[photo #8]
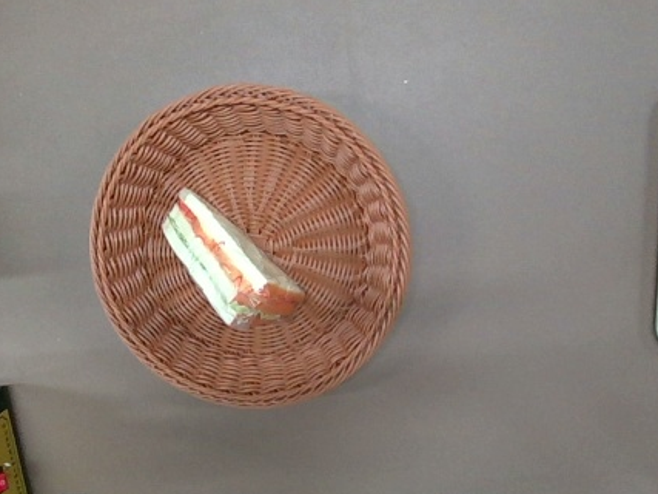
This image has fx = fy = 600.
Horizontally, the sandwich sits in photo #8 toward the left.
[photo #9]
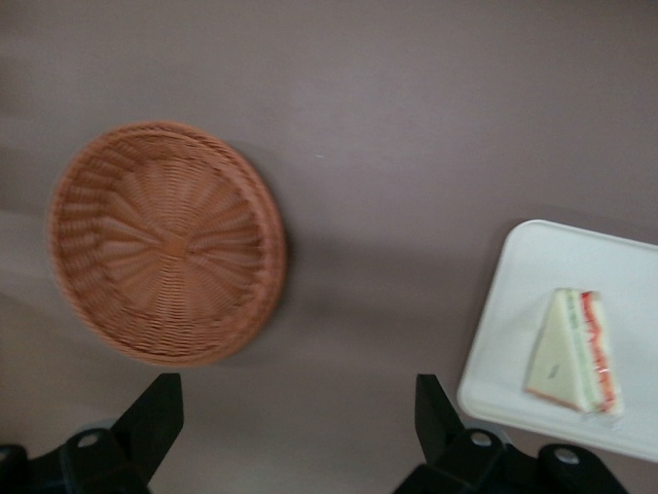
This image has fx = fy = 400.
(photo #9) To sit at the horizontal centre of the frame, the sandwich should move left.
